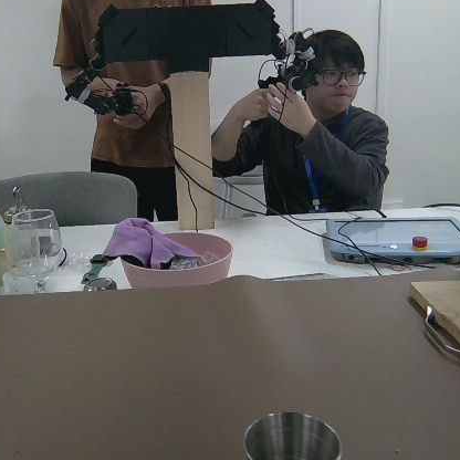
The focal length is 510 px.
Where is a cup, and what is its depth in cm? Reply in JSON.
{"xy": [283, 435], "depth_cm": 39.9}
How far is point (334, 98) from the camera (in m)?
1.442
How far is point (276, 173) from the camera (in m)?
1.585
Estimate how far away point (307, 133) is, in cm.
131.7
